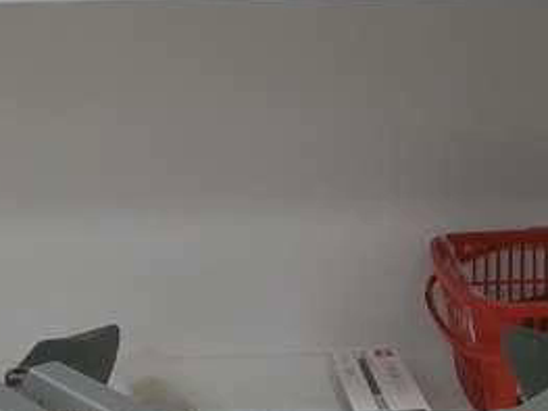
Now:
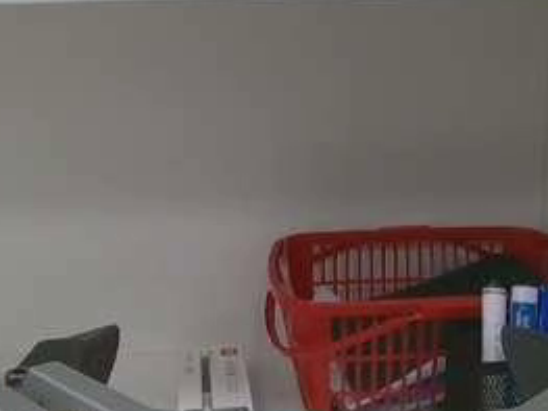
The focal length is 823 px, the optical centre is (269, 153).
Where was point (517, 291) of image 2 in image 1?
out of view
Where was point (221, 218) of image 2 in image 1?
[370, 218]
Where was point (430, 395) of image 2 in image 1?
out of view
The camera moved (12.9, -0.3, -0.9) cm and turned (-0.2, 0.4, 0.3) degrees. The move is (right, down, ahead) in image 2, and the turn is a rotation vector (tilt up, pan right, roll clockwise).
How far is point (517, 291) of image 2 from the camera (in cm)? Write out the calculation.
In image 1: out of view, so can't triangulate
Depth by eye ≈ 54.6 cm
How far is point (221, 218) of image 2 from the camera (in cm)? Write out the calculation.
In image 1: (370, 218)
Lens distortion: small
Corrected for the turn = (370, 218) rotated by (0.2, -0.4, -0.3) degrees = (364, 215)
Parallax in x = 364 − 221 = 143 px
Pixels from centre = 364 − 269 = 95 px
Depth = (focal length × move right − pixels from centre × move ahead) / parallax = (823 × 12.9 − 95 × (-0.9)) / 143 = (10616.7 − (-85.5)) / 143 = 10702.2 / 143 = 74.8 cm
